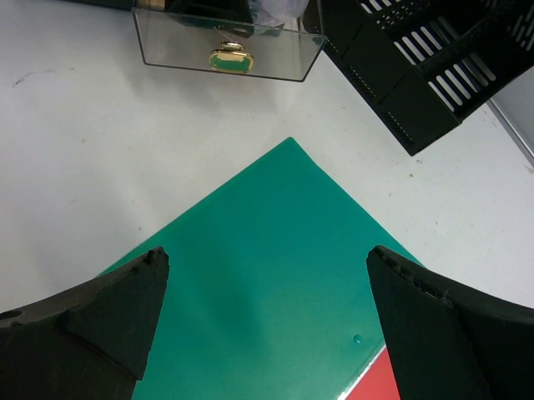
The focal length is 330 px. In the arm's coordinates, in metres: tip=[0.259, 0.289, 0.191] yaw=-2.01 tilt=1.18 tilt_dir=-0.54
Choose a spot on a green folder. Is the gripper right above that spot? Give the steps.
Green folder: at (269, 318)
Where the gripper would land: (224, 286)
Gap right in the picture ≈ 0.045 m
Gap up in the picture ≈ -0.031 m
Picture right, in the arm's axes = (cos(yaw), sin(yaw)) = (cos(-2.01), sin(-2.01)) = (-0.425, -0.905)
Picture up, in the arm's axes = (-sin(yaw), cos(yaw)) = (0.905, -0.425)
Move = gap right * picture right + gap up * picture up = 0.045 * (-0.425, -0.905) + (-0.031) * (0.905, -0.425) = (-0.047, -0.028) m
New position = tip + move = (0.259, 0.289) + (-0.047, -0.028) = (0.212, 0.261) m
Distance to move = sqrt((-0.047)^2 + (-0.028)^2) = 0.055 m
Lined up (within 0.02 m)? 0.055 >= 0.02, so no
